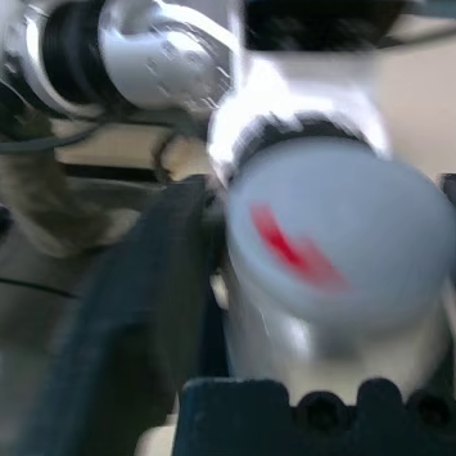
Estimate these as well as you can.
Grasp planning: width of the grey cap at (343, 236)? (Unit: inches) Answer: 1.9 in
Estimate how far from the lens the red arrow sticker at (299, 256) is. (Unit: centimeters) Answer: 10.2 cm
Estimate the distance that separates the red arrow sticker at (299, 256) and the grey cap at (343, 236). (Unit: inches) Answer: 0.4 in
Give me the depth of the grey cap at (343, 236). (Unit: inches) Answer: 4.1 in
